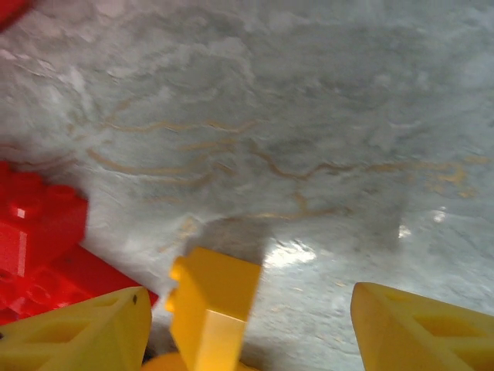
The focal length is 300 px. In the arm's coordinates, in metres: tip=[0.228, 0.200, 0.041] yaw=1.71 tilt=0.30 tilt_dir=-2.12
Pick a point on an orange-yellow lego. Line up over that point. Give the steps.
Orange-yellow lego: pixel (211, 301)
Where the gripper would land: (253, 295)
Error right in the image ~ -0.012 m
Error up in the image ~ 0.000 m
Image right, in the arm's axes = (cos(yaw), sin(yaw)) = (cos(1.71), sin(1.71)) = (-0.139, 0.990)
Image up, in the arm's axes = (-sin(yaw), cos(yaw)) = (-0.990, -0.139)
Move = error right * image right + error up * image up = -0.012 * (-0.139, 0.990) + 0.000 * (-0.990, -0.139) = (0.002, -0.012) m
New position = tip + move = (0.228, 0.200) + (0.002, -0.012) = (0.230, 0.188) m
Length of the move = sqrt(0.002**2 + (-0.012)**2) = 0.012 m
Lined up before moving (within 0.02 m)? 0.012 < 0.02, so yes
